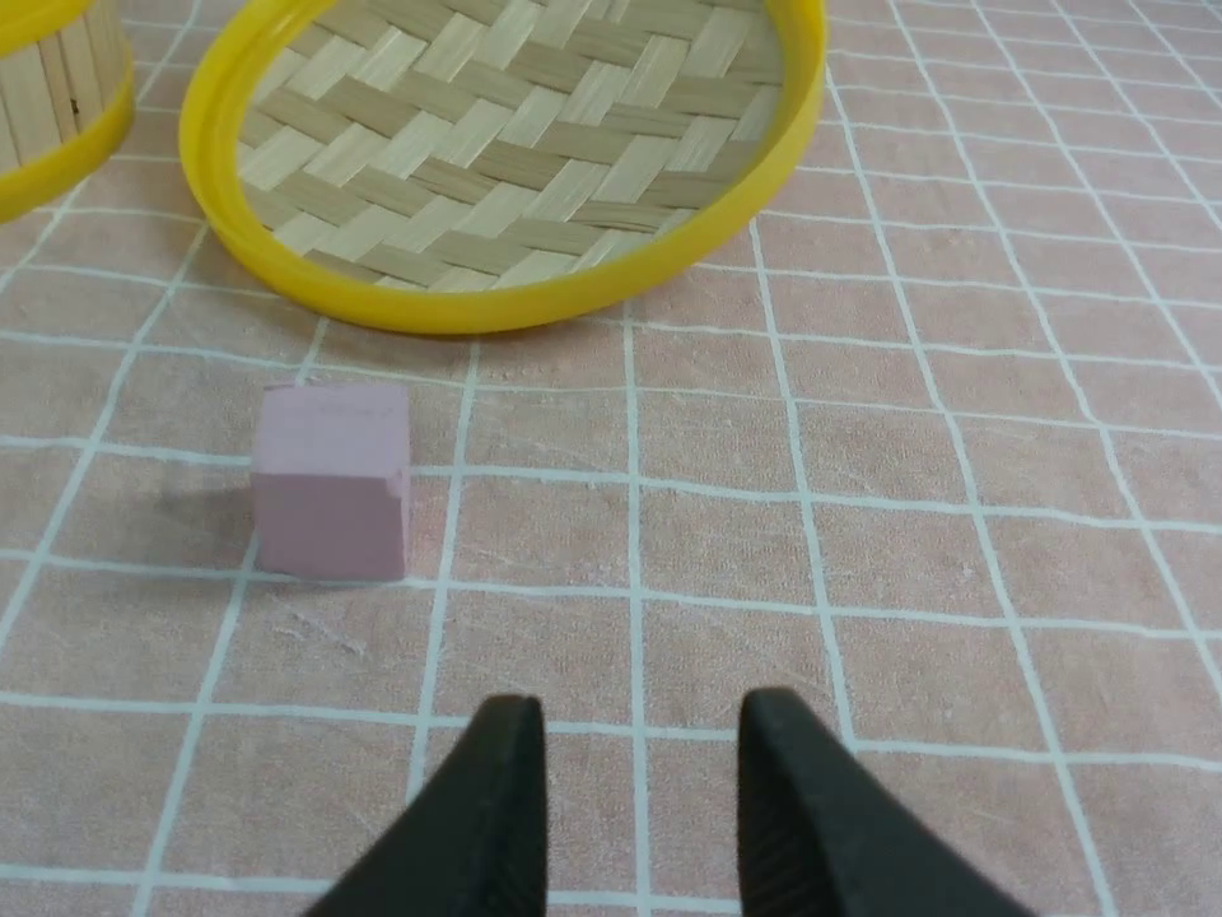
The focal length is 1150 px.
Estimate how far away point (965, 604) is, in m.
0.296
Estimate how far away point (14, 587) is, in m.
0.275
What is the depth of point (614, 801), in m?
0.245
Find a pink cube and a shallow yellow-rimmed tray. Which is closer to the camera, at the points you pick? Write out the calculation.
Pink cube: at (334, 428), depth ~ 27.3 cm
Shallow yellow-rimmed tray: at (475, 161), depth ~ 41.6 cm
Depths: 27.3 < 41.6
Answer: pink cube
